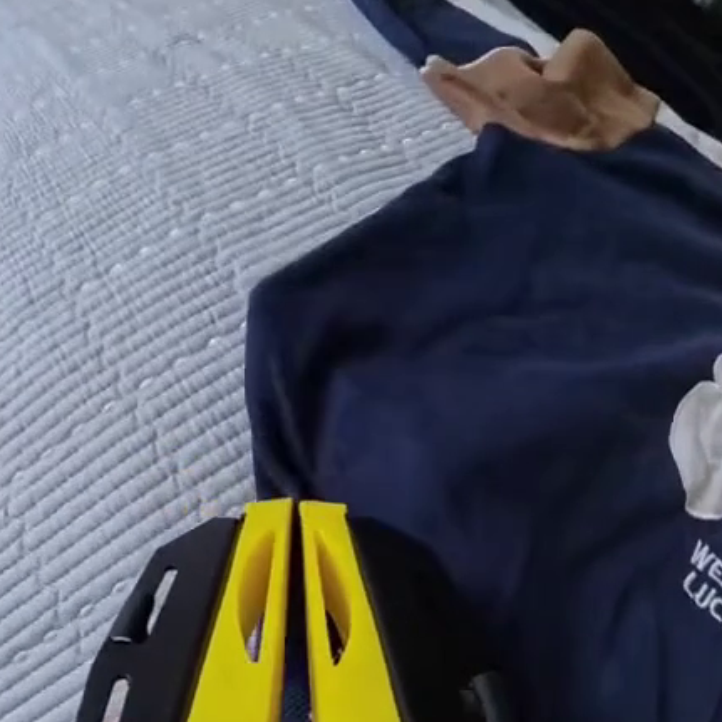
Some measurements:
What distance separates point (292, 377) from the camera (inches)? Leave out the unit.
7.5
Estimate the true distance between point (121, 572) and point (292, 377). Report lengths in inches. Leave out the unit.
4.1
Point (91, 486) is how far from point (573, 525) (inches)? Leave out the unit.
7.7
